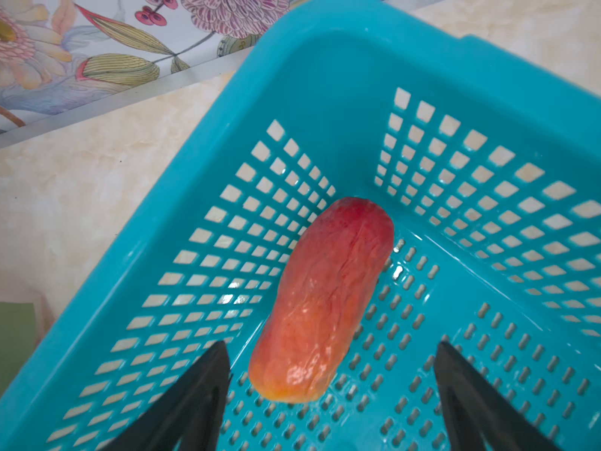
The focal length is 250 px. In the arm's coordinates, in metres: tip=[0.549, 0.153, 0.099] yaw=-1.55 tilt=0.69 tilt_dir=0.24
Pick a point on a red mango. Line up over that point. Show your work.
Red mango: at (323, 301)
Spot straight below the gripper: (349, 337)
Gap right in the image: about -0.013 m
Gap up in the image: about 0.017 m
Image right, in the arm's axes = (cos(yaw), sin(yaw)) = (cos(-1.55), sin(-1.55)) = (0.021, -1.000)
Image up, in the arm's axes = (-sin(yaw), cos(yaw)) = (1.000, 0.021)
Move = gap right * image right + gap up * image up = -0.013 * (0.021, -1.000) + 0.017 * (1.000, 0.021) = (0.017, 0.013) m
Target = tip + move = (0.549, 0.153) + (0.017, 0.013) = (0.566, 0.166) m
Length of the move = sqrt(0.017^2 + 0.013^2) = 0.021 m
Lined up to begin with (within 0.02 m)? 0.021 >= 0.02, so no
